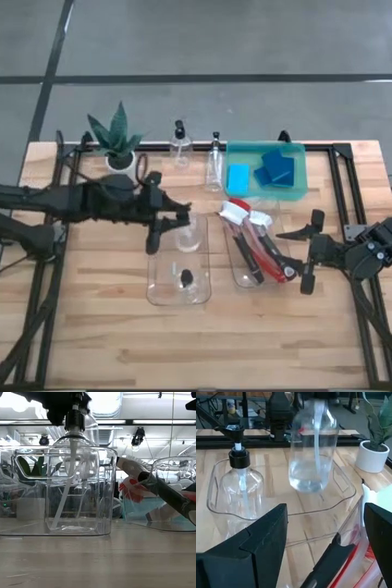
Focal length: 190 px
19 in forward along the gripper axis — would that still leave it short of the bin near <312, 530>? no
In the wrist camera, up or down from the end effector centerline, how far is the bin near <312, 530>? 7.2 in down
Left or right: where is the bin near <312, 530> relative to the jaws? left
